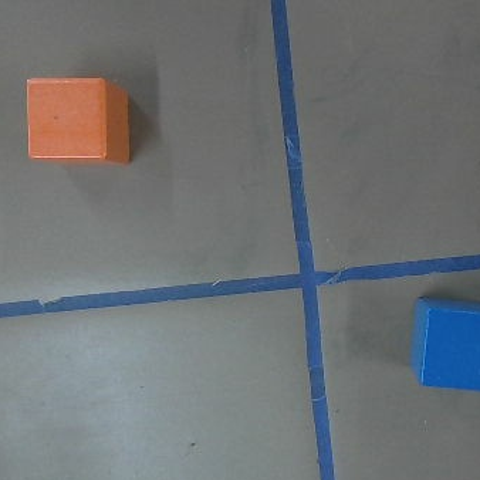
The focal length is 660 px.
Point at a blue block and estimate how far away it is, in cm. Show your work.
Pixel: (457, 337)
Edge pixels: (455, 388), (462, 303)
Apparent span = sqrt((462 - 455)**2 + (388 - 303)**2) = 85 px
Actual span ~ 5.2 cm
Distance = focal length * actual span / apparent span = 660 * 5.2 / 85 = 40.4 cm
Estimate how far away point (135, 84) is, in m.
0.446
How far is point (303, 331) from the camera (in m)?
0.458
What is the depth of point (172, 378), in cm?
46.6
